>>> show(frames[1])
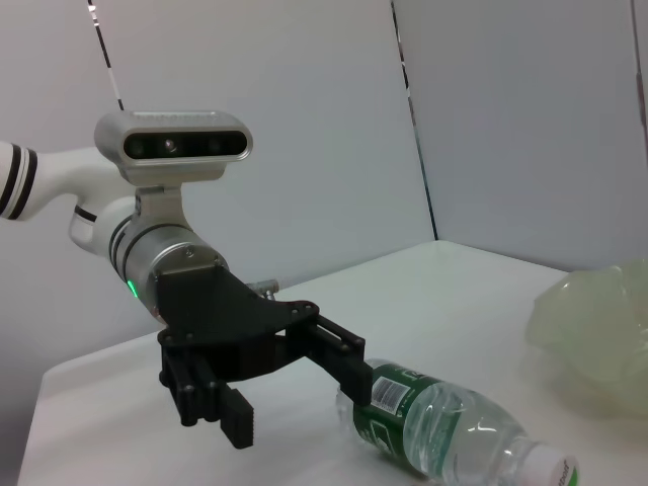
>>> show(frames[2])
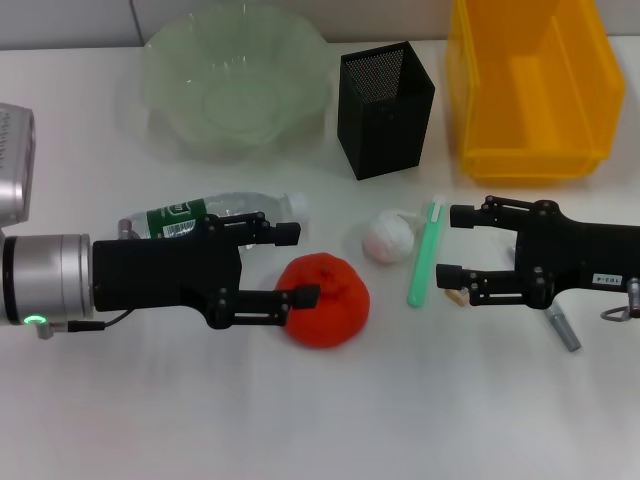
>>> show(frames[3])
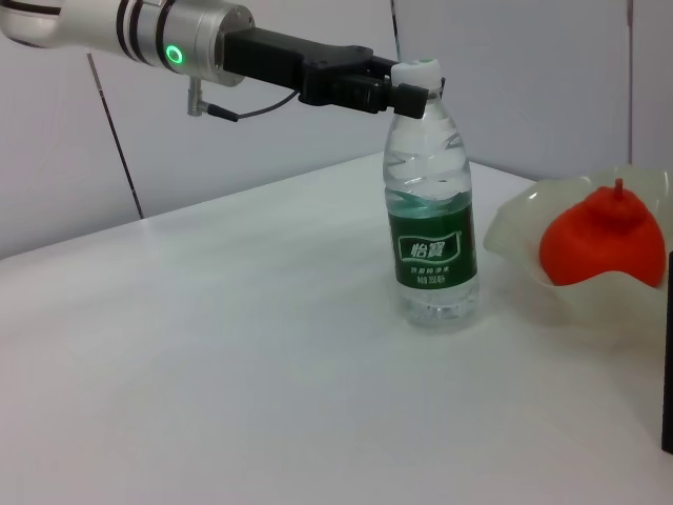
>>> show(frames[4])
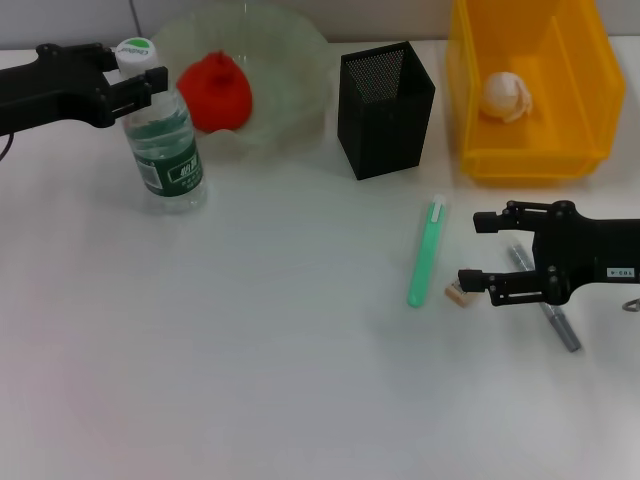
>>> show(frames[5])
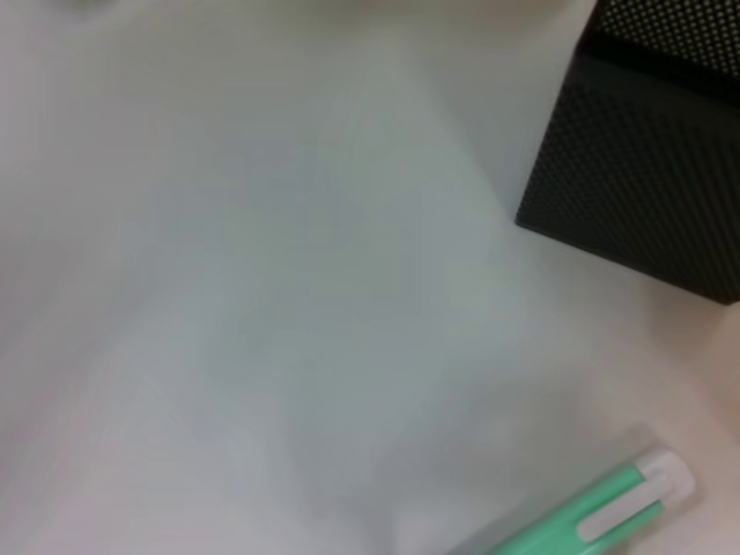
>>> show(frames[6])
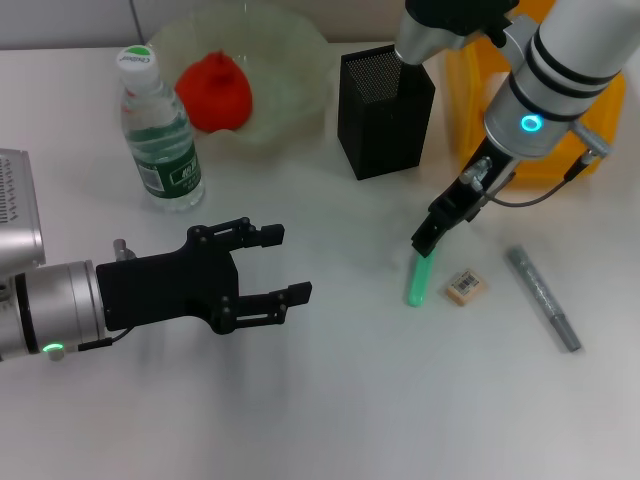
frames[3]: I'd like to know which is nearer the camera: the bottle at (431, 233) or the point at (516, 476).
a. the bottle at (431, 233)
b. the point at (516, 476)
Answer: b
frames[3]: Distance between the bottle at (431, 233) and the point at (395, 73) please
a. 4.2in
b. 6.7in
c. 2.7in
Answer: a
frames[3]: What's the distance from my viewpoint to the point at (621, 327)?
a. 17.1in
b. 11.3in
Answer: a
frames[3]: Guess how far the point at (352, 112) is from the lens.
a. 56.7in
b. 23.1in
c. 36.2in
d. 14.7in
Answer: c
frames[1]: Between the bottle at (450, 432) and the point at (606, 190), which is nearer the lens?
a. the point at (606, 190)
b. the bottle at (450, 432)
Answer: b
